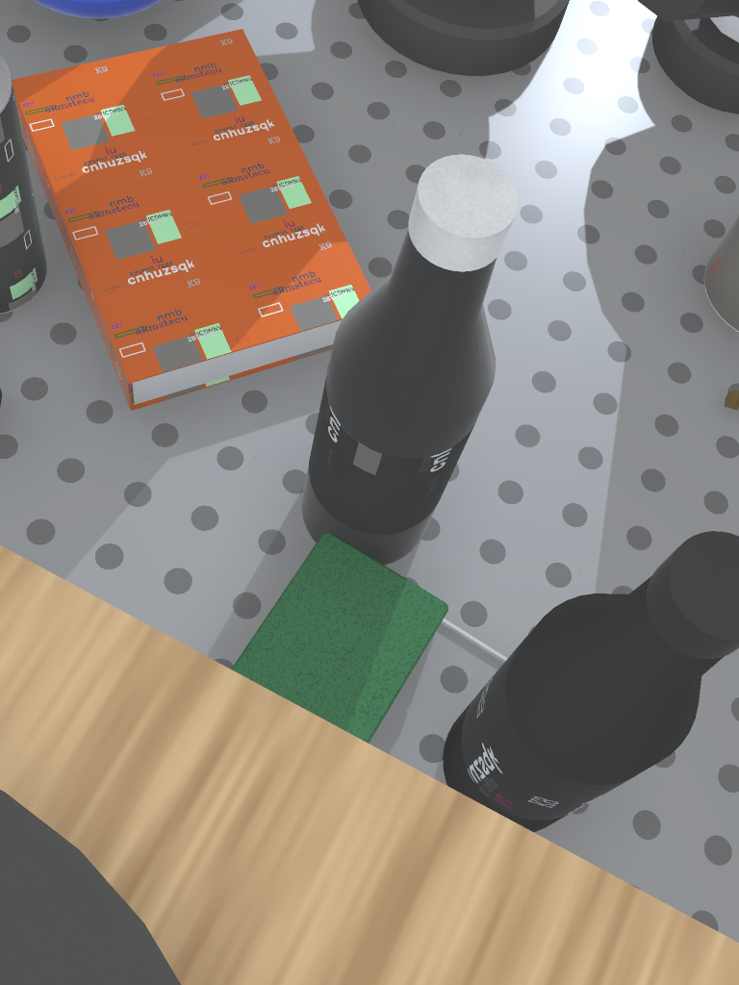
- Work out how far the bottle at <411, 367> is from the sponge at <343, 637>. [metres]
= 0.147
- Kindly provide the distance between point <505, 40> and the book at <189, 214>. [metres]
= 0.208
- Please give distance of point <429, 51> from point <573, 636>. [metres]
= 0.408
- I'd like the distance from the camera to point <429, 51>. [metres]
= 0.660
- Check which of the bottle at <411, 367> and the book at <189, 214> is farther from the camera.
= book
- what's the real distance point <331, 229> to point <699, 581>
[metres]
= 0.334
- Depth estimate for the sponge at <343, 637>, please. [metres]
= 0.505
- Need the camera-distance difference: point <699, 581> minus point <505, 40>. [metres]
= -0.342
